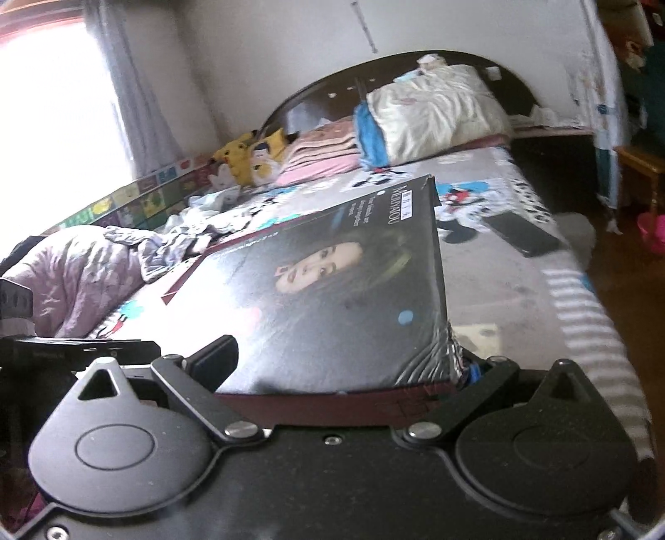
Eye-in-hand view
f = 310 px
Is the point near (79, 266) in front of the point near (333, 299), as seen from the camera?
no
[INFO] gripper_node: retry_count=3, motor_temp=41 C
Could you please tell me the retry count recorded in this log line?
The recorded retry count is 3.
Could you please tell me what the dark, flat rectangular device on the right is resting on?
The bed
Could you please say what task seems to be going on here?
The gripper seems to be holding or picking up a dark box by the bed.
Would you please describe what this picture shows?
A black gripper is in front of a dark box with a face printed on it, with a bed holding pillows, folded bedding and yellow plush toys behind it, beside a bright window.
